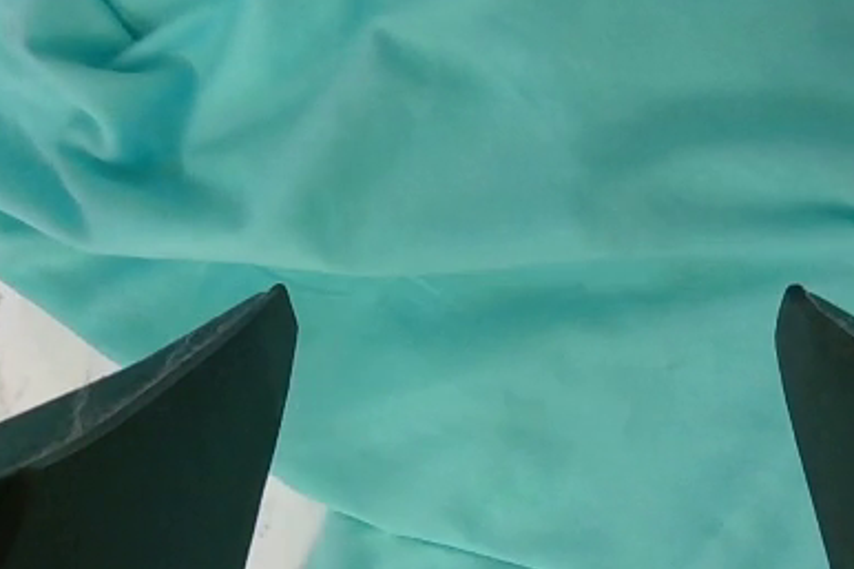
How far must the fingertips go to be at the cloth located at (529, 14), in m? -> 0.116
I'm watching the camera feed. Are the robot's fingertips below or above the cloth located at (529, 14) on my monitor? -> below
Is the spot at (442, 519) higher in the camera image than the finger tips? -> no
